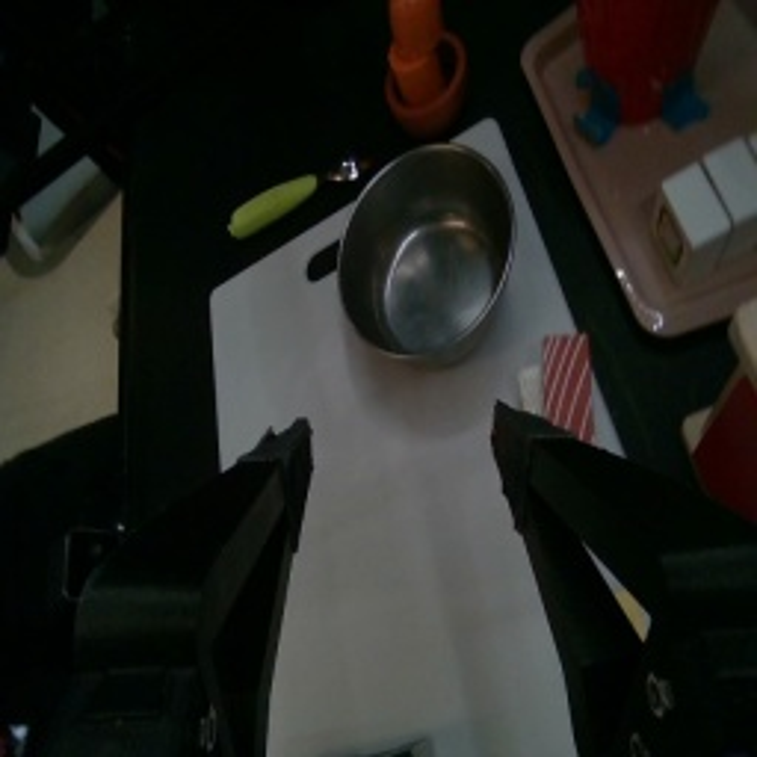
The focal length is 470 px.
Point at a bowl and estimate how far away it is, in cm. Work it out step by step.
Position in the image: (427, 249)
Edges: (347, 224), (506, 277)
Size in pixels = √((506 − 347)² + (277 − 224)²) = 168 px
Physical size ≈ 12.0 cm
Depth = focal length × physical size ÷ size in pixels = 470 × 12.0 ÷ 168 = 33.6 cm
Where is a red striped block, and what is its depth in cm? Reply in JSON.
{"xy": [566, 365], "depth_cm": 26.8}
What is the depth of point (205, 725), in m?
0.071
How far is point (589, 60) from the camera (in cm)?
32.5
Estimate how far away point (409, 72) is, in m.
0.375
